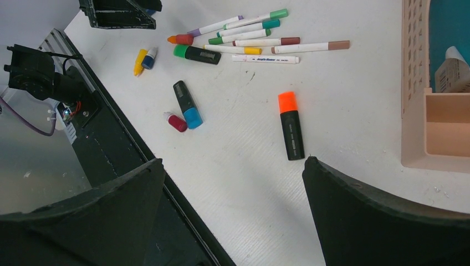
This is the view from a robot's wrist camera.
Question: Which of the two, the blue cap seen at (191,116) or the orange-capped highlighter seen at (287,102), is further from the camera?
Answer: The blue cap.

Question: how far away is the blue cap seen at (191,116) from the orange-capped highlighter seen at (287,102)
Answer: About 17.2 centimeters.

